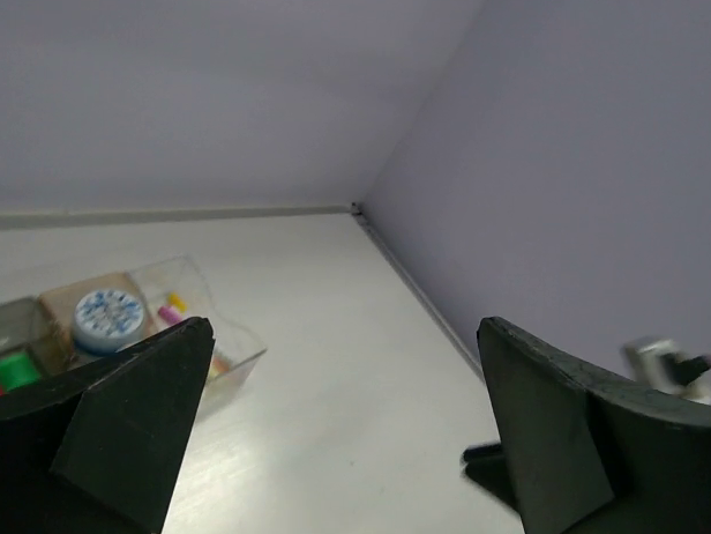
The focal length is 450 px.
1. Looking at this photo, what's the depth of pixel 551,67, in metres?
0.674
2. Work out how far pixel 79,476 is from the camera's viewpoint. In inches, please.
3.2
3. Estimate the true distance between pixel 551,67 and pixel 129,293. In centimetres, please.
65.4
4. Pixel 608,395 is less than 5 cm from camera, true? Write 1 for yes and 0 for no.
0
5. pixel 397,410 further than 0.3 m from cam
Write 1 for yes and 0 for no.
1
